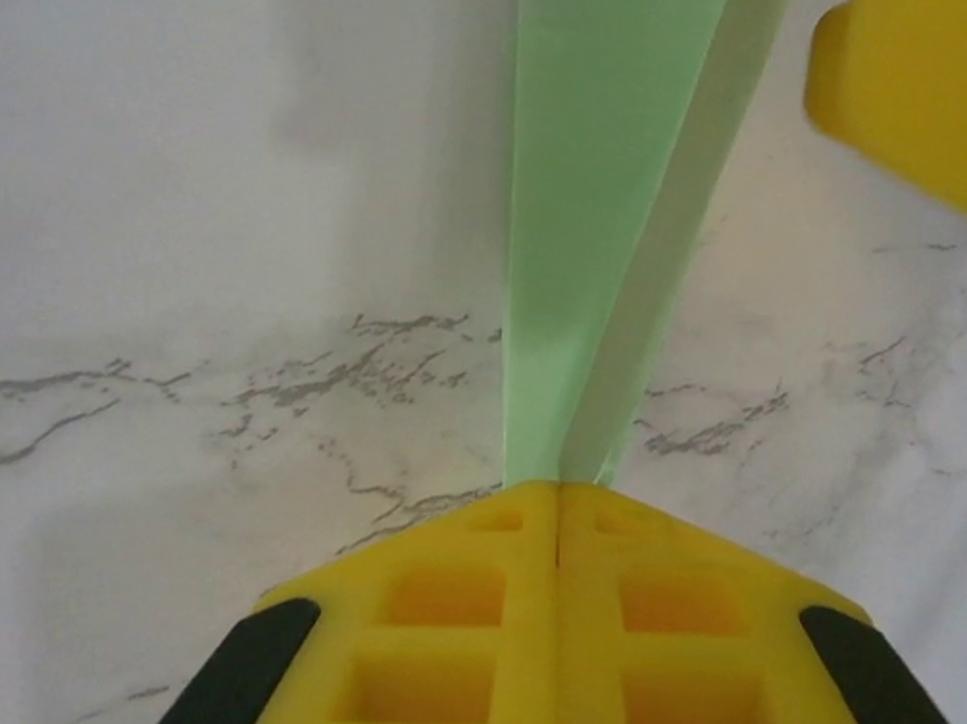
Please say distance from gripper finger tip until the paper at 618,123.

5.7 centimeters.

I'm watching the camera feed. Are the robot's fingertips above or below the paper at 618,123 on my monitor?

Below.

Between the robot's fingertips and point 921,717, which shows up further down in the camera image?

Point 921,717.

